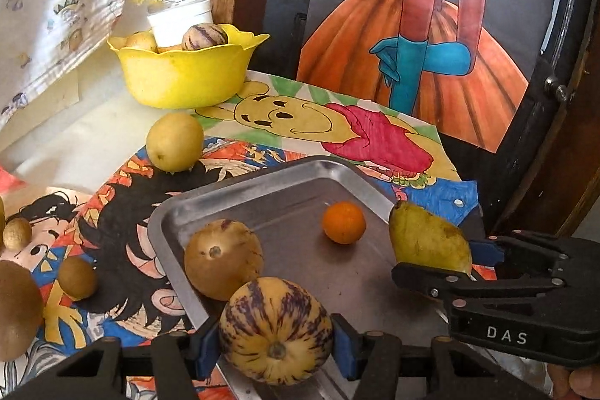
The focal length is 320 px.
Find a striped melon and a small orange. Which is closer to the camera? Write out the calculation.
Striped melon: at (274, 329), depth ~ 12.2 cm
Small orange: at (342, 220), depth ~ 23.0 cm
Depths: 12.2 < 23.0
Closer to the camera: striped melon
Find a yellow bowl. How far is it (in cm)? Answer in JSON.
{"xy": [208, 76], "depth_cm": 33.4}
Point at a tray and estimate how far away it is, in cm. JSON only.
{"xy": [281, 203], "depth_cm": 27.0}
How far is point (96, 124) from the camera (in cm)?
34.1
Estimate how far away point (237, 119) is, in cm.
38.5
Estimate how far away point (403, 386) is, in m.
0.166
